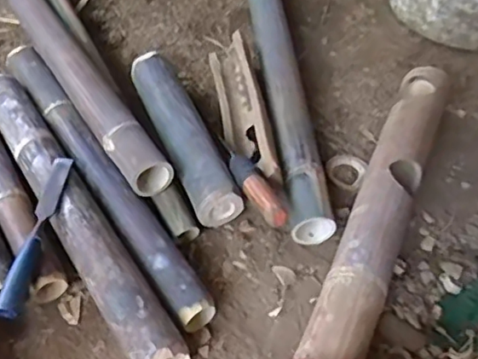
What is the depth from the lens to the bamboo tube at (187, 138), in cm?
85.6
